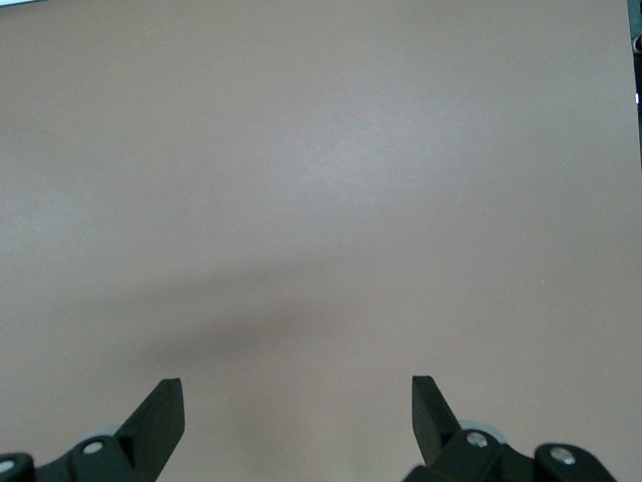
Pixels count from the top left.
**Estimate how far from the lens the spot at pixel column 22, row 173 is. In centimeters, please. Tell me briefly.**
62.9cm, roughly.

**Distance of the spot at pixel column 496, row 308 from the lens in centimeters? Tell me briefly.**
66.7cm, roughly.

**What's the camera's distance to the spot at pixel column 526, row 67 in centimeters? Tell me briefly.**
Around 62.6cm.

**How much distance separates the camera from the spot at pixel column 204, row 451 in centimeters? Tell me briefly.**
Estimated at 68.3cm.

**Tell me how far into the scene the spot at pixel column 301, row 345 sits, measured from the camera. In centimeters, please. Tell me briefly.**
The depth is 66.8cm.

